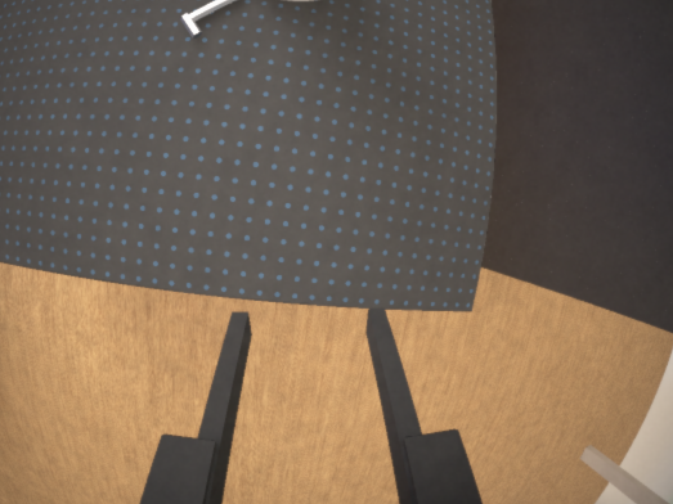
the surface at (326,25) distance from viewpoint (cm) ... 19.1
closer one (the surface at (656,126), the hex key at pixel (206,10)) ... hex key at pixel (206,10)
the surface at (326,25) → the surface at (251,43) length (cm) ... 5.3
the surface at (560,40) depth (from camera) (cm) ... 41.5
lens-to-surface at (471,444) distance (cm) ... 150.3
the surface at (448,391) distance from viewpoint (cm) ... 137.6
